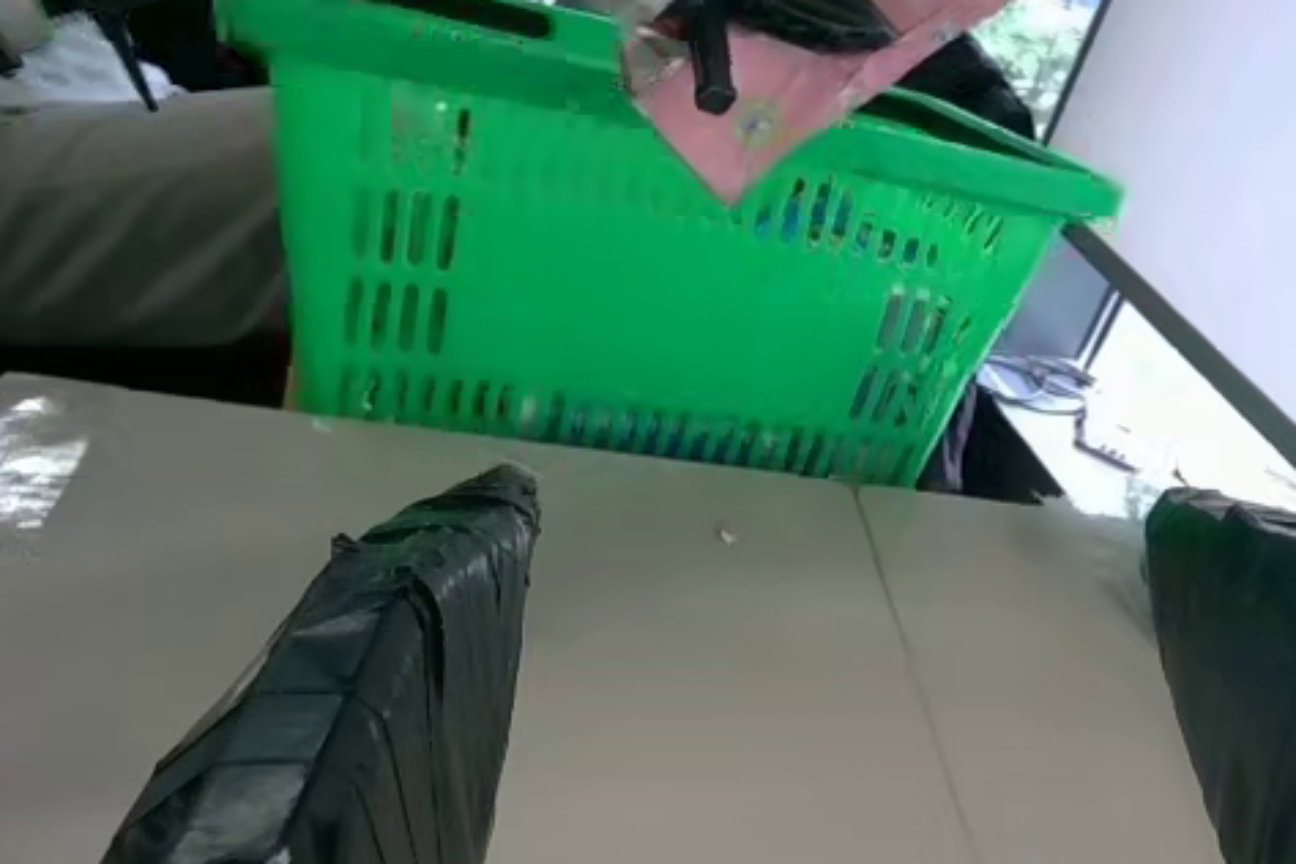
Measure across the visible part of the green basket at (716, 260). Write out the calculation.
Physical size ≈ 32.5 cm
Edge pixels: (281, 179), (1006, 315)
Size in pixels = √((1006 − 281)² + (315 − 179)²) = 738 px
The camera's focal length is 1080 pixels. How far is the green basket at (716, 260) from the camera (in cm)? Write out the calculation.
Depth = focal length × physical size / size in pixels = 1080 × 32.5 / 738 = 47.6 cm
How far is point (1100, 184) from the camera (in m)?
0.474
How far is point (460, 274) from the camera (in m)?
0.451
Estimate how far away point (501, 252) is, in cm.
44.8
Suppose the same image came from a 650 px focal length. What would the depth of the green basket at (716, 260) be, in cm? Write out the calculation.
Depth = focal length × physical size / size in pixels = 650 × 32.5 / 738 = 28.6 cm
